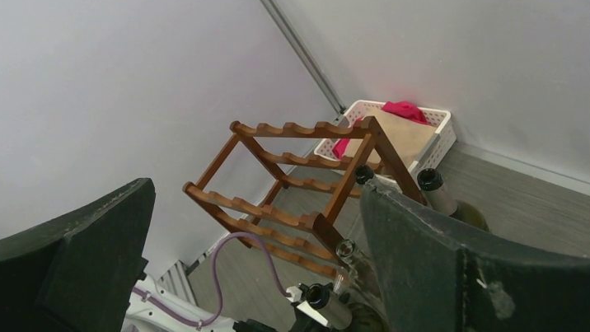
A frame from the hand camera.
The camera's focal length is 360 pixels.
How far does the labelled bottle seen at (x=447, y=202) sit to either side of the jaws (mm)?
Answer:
240 millimetres right
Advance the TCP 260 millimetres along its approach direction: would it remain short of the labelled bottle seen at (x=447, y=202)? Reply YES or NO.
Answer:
NO
